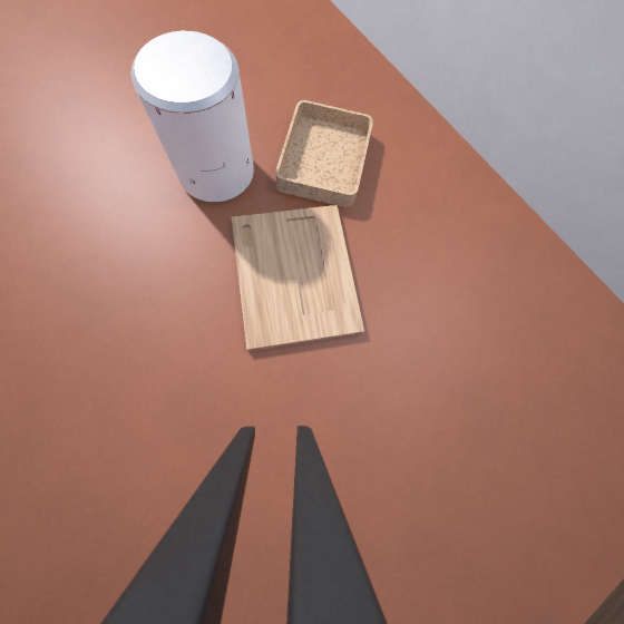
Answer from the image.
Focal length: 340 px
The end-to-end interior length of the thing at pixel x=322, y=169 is 94 millimeters.
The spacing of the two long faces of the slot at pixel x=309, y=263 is 27 millimeters.
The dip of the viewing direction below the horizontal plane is 73 degrees.
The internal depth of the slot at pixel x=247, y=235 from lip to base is 4 millimeters.
